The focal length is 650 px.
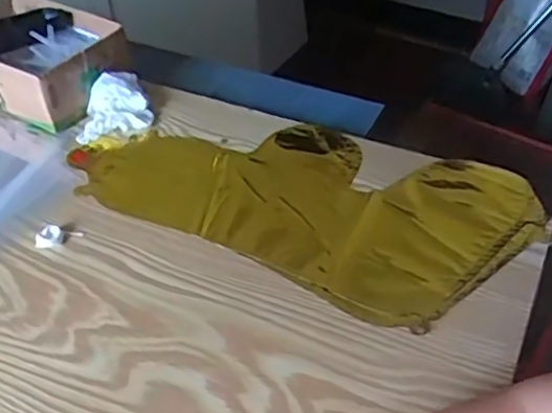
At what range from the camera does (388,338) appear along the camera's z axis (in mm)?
492

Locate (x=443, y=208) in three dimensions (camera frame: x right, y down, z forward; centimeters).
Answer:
(15.8, 0.2, 60.0)

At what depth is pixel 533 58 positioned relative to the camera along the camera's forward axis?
8.027ft

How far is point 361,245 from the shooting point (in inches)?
22.12

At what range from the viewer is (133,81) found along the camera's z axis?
731mm

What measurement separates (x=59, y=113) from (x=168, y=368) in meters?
0.332

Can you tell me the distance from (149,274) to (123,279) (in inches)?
0.84

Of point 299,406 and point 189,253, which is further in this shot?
point 189,253

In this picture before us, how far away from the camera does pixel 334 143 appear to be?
68.8cm

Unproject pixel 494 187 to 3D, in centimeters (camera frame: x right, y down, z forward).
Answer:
(21.6, -1.9, 62.8)

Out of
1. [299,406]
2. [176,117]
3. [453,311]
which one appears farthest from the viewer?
[176,117]

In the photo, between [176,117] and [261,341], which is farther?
[176,117]

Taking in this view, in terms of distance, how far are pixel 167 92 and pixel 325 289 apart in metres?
0.350

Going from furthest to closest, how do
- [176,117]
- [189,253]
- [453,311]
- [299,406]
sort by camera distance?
[176,117], [189,253], [453,311], [299,406]

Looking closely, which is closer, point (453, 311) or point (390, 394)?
point (390, 394)

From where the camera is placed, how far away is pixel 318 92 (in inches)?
31.51

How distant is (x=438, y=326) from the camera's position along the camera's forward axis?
49.5 cm

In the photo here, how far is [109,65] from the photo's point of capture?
72.2cm

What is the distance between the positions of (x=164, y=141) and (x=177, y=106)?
0.199ft

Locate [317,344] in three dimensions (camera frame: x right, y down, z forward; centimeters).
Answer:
(3.2, 10.5, 49.2)

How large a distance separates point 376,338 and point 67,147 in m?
0.393

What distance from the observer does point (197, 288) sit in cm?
53.6

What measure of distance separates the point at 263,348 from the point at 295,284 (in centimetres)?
6.8
